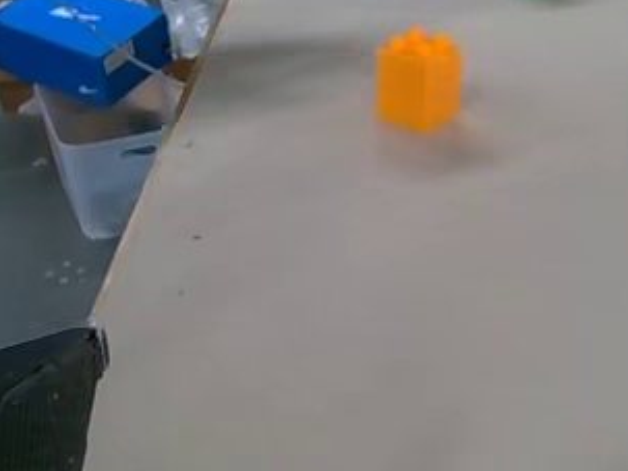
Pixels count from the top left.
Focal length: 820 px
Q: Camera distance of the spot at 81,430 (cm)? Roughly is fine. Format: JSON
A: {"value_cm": 9}
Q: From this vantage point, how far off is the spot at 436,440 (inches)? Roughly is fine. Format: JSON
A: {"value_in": 9}
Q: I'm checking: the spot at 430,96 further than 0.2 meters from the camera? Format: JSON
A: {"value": true}
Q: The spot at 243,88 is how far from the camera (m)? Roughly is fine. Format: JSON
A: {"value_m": 0.47}
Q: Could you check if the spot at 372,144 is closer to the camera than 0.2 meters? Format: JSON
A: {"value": false}
